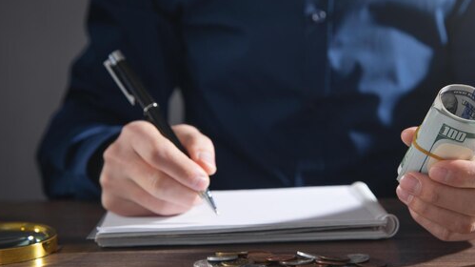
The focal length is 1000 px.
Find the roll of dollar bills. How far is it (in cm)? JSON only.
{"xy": [450, 129], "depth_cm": 58.5}
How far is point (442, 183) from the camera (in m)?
0.62
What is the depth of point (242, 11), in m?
0.90
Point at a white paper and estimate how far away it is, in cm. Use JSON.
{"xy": [266, 211], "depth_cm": 69.6}
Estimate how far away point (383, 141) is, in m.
0.90
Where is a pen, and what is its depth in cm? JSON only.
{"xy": [146, 104], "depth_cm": 74.6}
